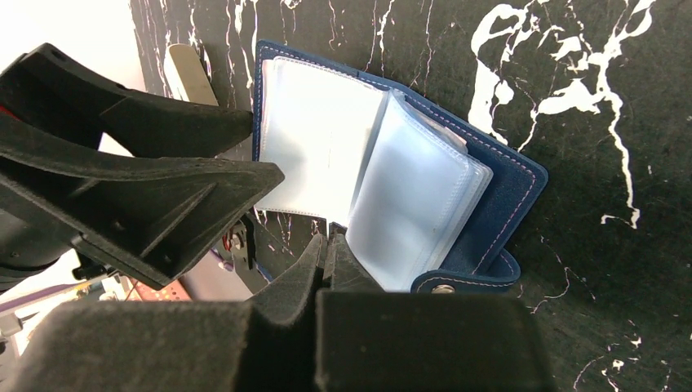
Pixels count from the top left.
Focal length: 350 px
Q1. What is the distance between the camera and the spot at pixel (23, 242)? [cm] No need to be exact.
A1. It's 16 centimetres away.

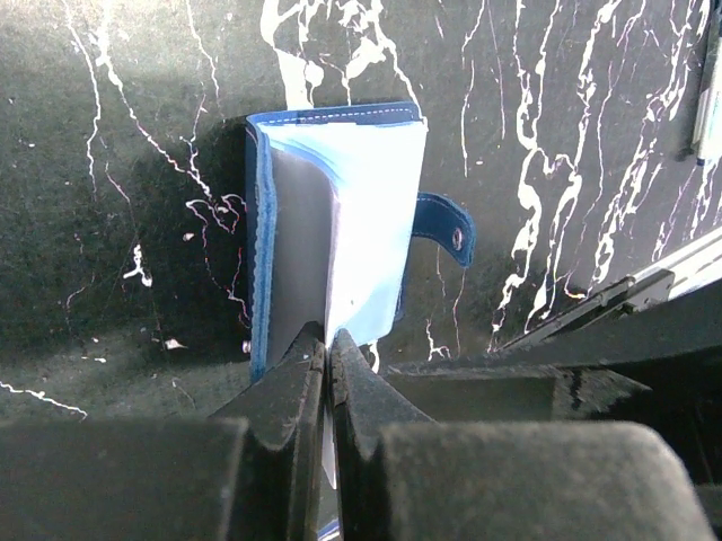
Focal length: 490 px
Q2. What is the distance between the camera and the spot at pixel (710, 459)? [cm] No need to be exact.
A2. It's 13 centimetres away.

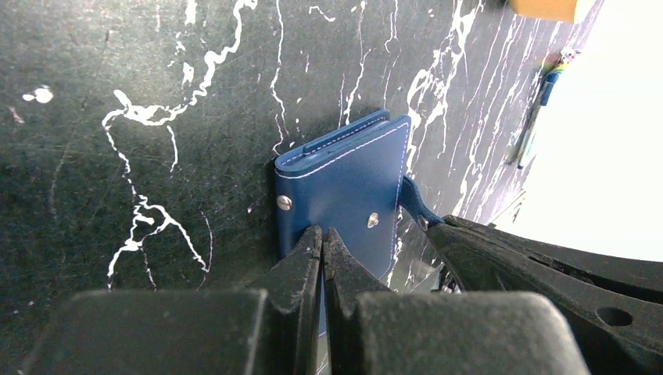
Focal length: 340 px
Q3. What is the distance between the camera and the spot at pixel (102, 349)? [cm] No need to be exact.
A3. It's 3 centimetres away.

